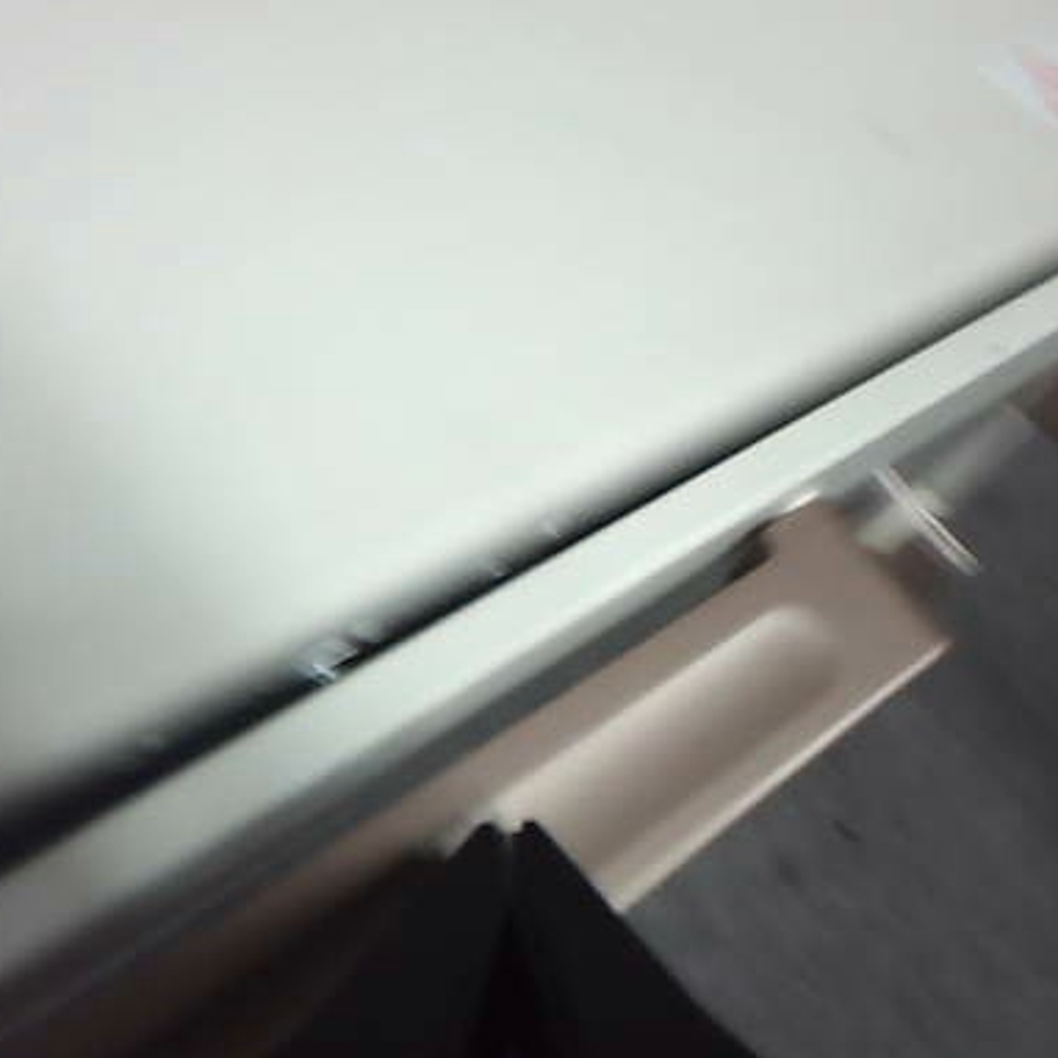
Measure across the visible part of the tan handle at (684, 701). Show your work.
Real span: about 2.1 cm
Opposite edges: (640, 647), (760, 795)
Apparent span = sqrt((760 - 640)^2 + (795 - 647)^2) = 191 px
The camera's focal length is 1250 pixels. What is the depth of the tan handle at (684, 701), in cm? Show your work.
Distance = focal length * real span / apparent span = 1250 * 2.1 / 191 = 13.7 cm
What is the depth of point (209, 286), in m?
0.141
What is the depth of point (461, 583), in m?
0.132
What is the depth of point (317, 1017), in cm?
8.6
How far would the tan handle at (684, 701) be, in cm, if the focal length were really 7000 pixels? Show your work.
Distance = focal length * real span / apparent span = 7000 * 2.1 / 191 = 77.0 cm
